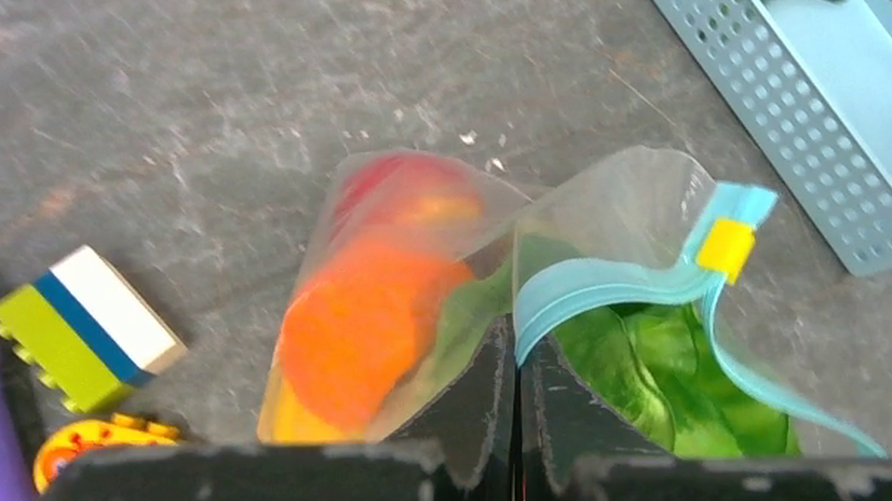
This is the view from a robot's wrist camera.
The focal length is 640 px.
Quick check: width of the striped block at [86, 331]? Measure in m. 0.07 meters, roughly.
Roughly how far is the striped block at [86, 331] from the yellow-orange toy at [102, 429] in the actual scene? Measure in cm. I'd say 5 centimeters.
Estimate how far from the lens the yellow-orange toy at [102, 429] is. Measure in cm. It's 29 centimeters away.
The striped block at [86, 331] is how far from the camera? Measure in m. Roughly 0.30 meters.
